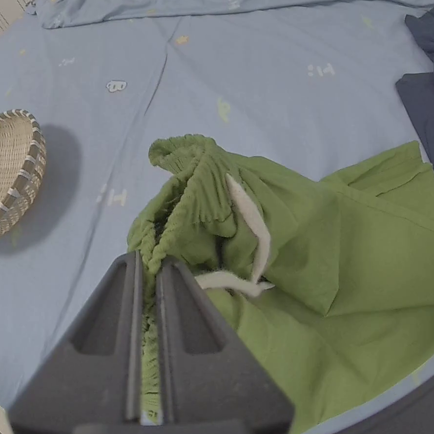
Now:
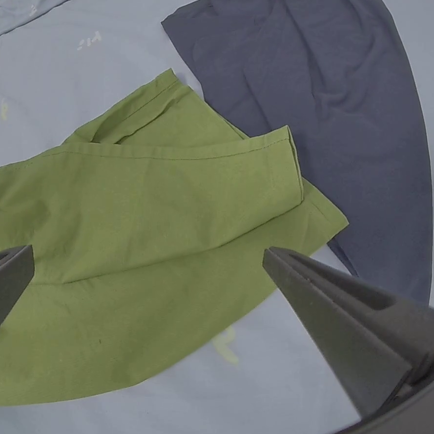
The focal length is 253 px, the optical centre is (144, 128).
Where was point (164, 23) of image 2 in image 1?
[397, 86]
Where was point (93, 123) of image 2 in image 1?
[353, 169]
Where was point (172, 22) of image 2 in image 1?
[404, 88]
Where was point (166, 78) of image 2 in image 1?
[412, 149]
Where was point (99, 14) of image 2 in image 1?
[321, 42]
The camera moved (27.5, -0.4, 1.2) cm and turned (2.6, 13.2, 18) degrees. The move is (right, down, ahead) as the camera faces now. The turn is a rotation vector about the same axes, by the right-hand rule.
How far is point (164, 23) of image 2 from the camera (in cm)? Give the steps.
Match in image 1: (397, 86)
Lens distortion: too large to triangulate
Estimated depth: about 39.3 cm
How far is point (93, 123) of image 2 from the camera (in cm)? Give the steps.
Match in image 1: (353, 169)
Lens distortion: too large to triangulate
Estimated depth: about 31.5 cm
